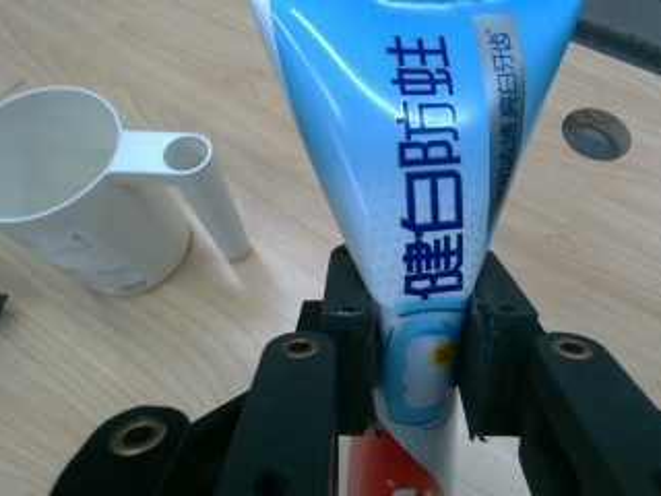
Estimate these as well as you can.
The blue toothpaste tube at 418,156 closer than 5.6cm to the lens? Nope.
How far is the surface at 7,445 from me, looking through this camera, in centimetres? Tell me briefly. The surface at 7,445 lies at roughly 24.8cm from the camera.
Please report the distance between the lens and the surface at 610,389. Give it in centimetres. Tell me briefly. The camera is separated from the surface at 610,389 by 5.8cm.
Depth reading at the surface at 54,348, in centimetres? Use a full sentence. The range from the camera to the surface at 54,348 is 27.3cm.
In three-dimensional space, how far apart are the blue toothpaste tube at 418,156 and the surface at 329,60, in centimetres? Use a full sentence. The segment joining the blue toothpaste tube at 418,156 and the surface at 329,60 has a length of 2.0cm.
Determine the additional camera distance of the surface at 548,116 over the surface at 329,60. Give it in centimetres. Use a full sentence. The difference in camera distance, the surface at 548,116 minus the surface at 329,60, is 25.3cm.
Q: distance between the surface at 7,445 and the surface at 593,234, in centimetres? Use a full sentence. The segment joining the surface at 7,445 and the surface at 593,234 has a length of 35.6cm.
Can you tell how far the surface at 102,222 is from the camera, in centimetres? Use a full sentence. The image puts the surface at 102,222 at a depth of 21.1cm.
